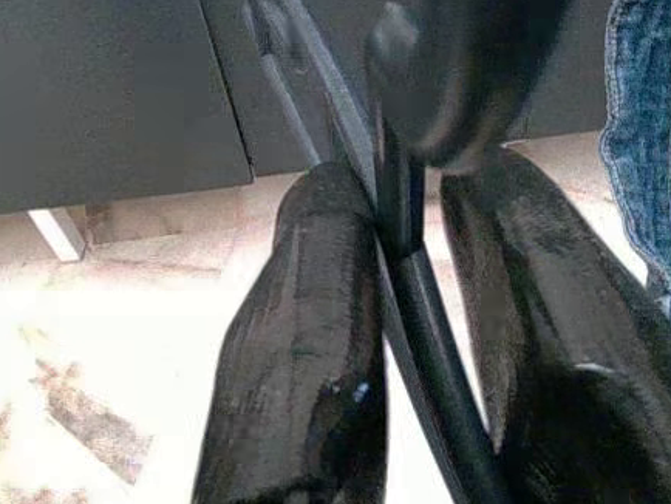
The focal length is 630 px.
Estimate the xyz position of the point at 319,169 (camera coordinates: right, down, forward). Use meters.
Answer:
(-0.003, -0.013, 0.096)

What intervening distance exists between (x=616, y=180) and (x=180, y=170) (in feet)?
2.365

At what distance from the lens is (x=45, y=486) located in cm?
90.6

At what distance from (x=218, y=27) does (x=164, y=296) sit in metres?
0.518

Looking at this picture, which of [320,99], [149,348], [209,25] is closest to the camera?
[320,99]

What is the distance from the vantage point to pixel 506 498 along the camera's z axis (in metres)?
0.073

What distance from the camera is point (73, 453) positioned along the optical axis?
0.917 m

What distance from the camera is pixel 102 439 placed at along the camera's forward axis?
92.2cm

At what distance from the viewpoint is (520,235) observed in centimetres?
6.9

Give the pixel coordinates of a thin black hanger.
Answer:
(350, 138)

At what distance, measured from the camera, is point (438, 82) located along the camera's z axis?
0.213 feet

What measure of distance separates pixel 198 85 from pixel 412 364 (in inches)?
29.03

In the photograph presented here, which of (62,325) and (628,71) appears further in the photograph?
(62,325)

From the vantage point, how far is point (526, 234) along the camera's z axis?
0.069 meters

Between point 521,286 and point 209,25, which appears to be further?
point 209,25

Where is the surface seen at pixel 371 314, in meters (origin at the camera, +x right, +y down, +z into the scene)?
(0.004, 0.007, 0.068)

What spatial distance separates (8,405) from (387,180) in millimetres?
1063

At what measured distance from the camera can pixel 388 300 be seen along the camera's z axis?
89mm
